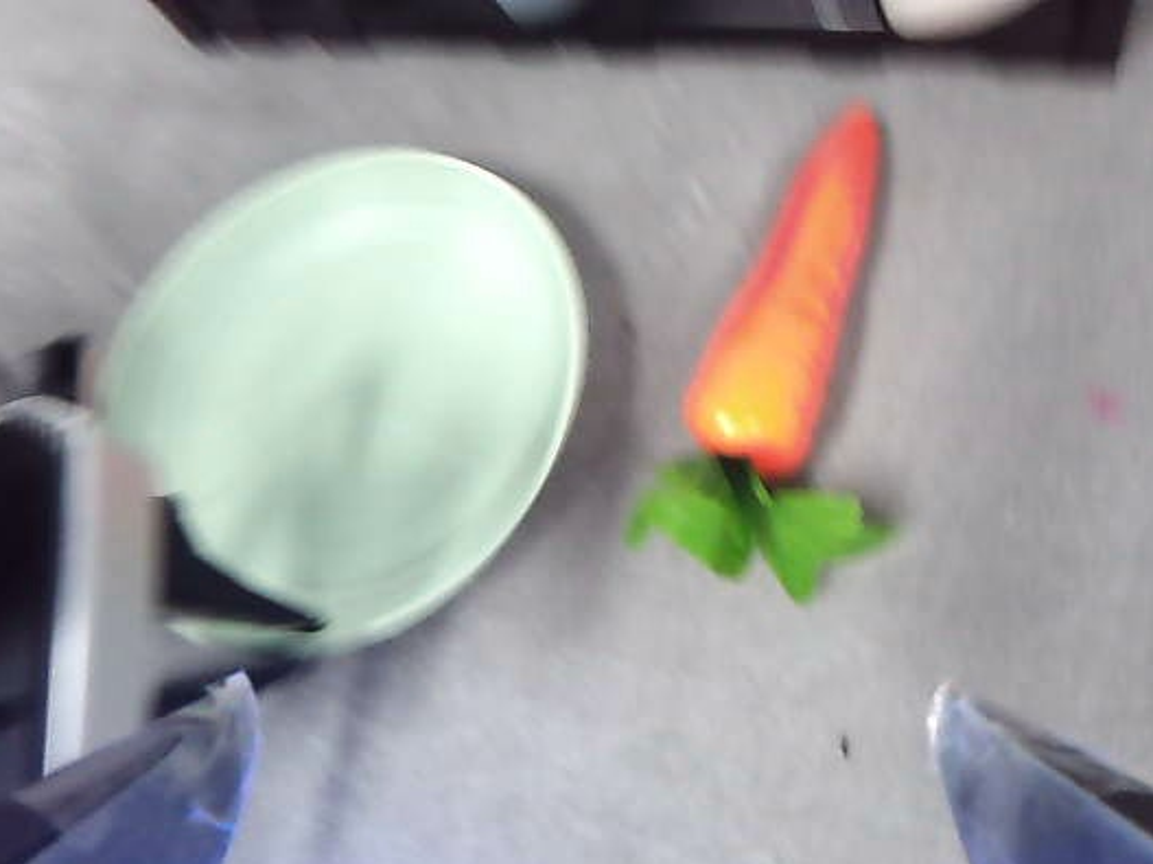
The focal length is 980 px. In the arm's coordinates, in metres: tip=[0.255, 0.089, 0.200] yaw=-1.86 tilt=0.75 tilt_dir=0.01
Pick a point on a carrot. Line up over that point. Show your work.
Carrot: pixel (793, 287)
Where the gripper would land: (757, 800)
Gap right in the picture ≈ 0.023 m
Gap up in the picture ≈ 0.154 m
Picture right, in the arm's axes = (cos(yaw), sin(yaw)) = (cos(-1.86), sin(-1.86)) = (-0.285, -0.958)
Picture up, in the arm's axes = (-sin(yaw), cos(yaw)) = (0.958, -0.285)
Move = gap right · picture right + gap up · picture up = 0.023 · (-0.285, -0.958) + 0.154 · (0.958, -0.285) = (0.141, -0.066) m
New position = tip + move = (0.255, 0.089) + (0.141, -0.066) = (0.396, 0.023) m
Length of the move = √(0.141² + (-0.066)²) = 0.156 m
Lined up to begin with (within 0.02 m)? 0.156 ≥ 0.02, so no
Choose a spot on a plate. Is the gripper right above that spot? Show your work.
Plate: pixel (357, 372)
Where the gripper would land: (757, 800)
Gap right in the picture ≈ -0.147 m
Gap up in the picture ≈ 0.162 m
Picture right, in the arm's axes = (cos(yaw), sin(yaw)) = (cos(-1.86), sin(-1.86)) = (-0.285, -0.958)
Picture up, in the arm's axes = (-sin(yaw), cos(yaw)) = (0.958, -0.285)
Move = gap right · picture right + gap up · picture up = -0.147 · (-0.285, -0.958) + 0.162 · (0.958, -0.285) = (0.197, 0.095) m
New position = tip + move = (0.255, 0.089) + (0.197, 0.095) = (0.452, 0.184) m
Length of the move = √(0.197² + 0.095²) = 0.219 m
Lined up (within 0.02 m)? 0.219 ≥ 0.02, so no
